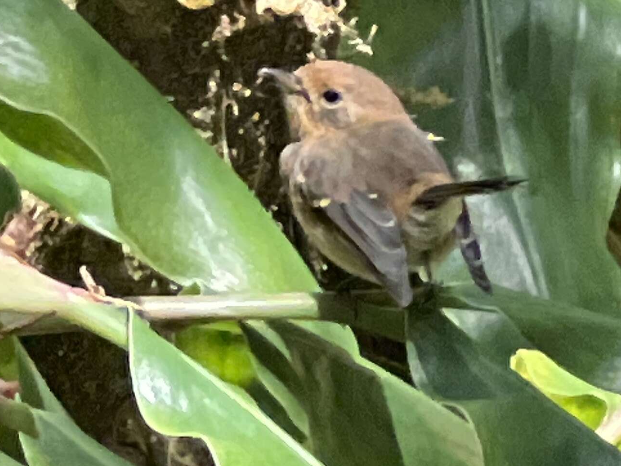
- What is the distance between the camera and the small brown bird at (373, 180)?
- 521 mm.
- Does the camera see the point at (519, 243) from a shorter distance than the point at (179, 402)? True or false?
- False.
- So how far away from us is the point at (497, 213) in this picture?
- 641 mm.
